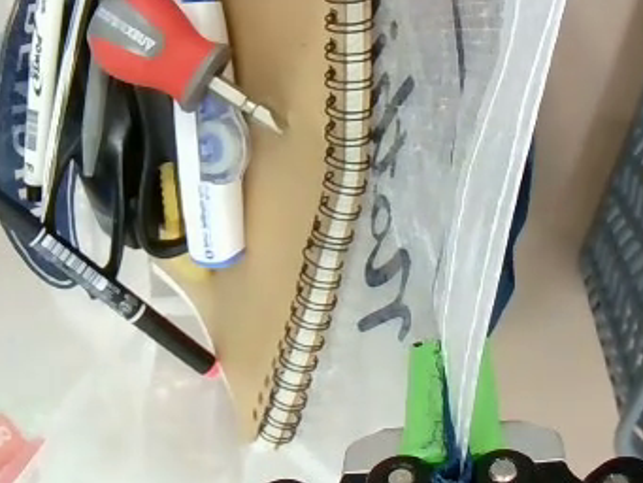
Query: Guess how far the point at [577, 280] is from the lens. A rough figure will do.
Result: 32 cm.
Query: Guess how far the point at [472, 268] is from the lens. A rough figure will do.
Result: 11 cm.
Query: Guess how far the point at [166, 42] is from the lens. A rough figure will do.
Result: 15 cm.
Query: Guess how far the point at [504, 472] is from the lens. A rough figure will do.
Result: 10 cm.
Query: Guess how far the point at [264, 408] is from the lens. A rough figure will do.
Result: 19 cm.
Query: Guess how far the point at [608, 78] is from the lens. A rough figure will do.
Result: 28 cm.
